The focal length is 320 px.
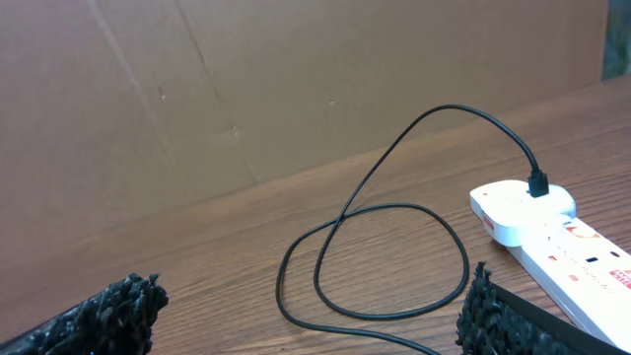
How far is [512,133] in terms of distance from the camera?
27.8cm

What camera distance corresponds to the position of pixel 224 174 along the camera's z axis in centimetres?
65.2

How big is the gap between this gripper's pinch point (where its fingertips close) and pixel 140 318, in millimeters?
48

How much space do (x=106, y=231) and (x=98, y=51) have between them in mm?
377

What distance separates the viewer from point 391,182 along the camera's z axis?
490 mm

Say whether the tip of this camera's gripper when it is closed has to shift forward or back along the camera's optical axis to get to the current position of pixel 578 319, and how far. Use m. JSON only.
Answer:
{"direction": "forward", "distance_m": 0.131}

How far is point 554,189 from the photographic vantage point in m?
0.276

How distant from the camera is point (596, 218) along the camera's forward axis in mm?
308

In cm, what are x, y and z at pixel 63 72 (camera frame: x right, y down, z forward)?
(-44.9, -18.7, 57.1)

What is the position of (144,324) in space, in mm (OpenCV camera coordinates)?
(-47, 42, 89)

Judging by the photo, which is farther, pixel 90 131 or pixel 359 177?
pixel 90 131

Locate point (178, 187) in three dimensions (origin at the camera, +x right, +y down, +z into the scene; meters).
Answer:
(-0.279, 0.025, 0.668)

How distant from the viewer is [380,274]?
338 millimetres

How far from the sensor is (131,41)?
1.796ft

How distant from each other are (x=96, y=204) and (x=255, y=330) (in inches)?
21.88

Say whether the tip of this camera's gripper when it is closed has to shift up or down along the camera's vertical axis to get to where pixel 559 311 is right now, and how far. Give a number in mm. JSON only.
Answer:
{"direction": "down", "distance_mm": 70}

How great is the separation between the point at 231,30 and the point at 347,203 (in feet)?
1.147

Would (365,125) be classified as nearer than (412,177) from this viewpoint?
No

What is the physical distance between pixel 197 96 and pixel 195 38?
0.098 meters

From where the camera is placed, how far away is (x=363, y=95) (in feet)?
1.893

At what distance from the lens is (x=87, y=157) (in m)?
0.641

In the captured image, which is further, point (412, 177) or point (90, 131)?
point (90, 131)

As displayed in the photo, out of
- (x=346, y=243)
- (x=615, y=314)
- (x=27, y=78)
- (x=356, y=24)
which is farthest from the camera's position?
(x=27, y=78)

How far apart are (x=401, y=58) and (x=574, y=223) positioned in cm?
36.8

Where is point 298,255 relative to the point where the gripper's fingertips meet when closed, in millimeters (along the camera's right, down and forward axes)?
(-18, 67, 316)

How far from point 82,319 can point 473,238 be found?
0.351m

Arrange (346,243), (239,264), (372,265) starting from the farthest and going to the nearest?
(239,264), (346,243), (372,265)
